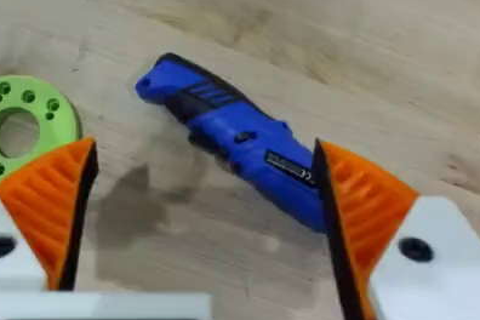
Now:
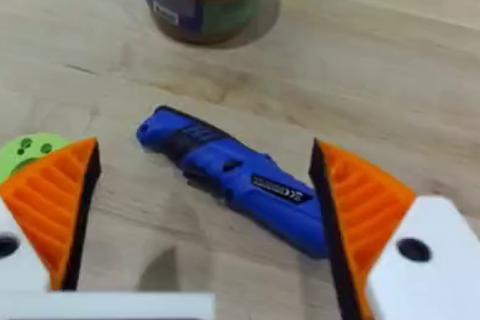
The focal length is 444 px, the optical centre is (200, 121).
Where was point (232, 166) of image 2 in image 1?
[244, 139]
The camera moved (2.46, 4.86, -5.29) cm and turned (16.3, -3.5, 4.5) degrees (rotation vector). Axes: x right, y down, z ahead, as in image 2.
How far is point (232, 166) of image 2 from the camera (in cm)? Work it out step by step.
Match in image 1: (244, 139)
Lens distortion: small
With the camera's turn undone = (244, 139) rotated by (-16.3, 3.5, -4.5) degrees = (281, 266)
Shift in y = 266 - 166 = 100 px
Pixels from centre = 266 - 121 = 145 px
Depth = (focal length * move down - pixels from centre * move ahead) / shift = (444 * 4.86 - 145 * (-5.29)) / 100 = (2157.84 - (-767.05)) / 100 = 2924.89 / 100 = 29.2 cm
